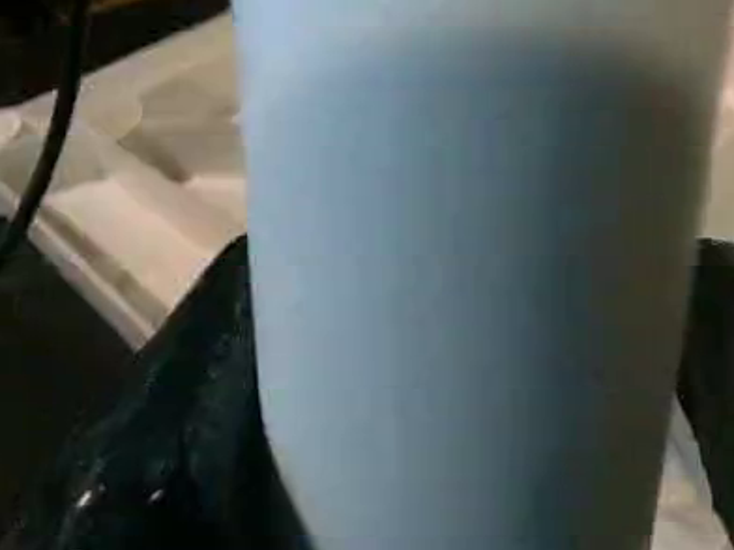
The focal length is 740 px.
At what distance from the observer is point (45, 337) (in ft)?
1.03

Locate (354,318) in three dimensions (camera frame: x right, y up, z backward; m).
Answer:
(-0.001, -0.003, -0.061)

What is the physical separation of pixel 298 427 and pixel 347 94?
31 millimetres

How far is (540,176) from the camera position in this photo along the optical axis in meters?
0.05

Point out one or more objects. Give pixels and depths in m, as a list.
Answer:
- leg (480,38): 0.049 m

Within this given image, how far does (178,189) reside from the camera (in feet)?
1.24

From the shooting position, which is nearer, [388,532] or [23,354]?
[388,532]

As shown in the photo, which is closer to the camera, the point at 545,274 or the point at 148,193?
the point at 545,274

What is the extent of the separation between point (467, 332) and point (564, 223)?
1.2cm

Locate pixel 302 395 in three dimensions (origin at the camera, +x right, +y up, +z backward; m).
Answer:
(-0.006, -0.011, -0.067)

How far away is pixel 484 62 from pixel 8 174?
0.42 metres

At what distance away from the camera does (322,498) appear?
70 millimetres

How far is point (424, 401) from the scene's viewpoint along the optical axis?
6.2 cm

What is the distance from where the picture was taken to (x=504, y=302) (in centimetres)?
5.8

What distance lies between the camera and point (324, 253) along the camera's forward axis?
0.195 feet

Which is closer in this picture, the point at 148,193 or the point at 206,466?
the point at 206,466

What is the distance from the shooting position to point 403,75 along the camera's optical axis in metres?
0.05
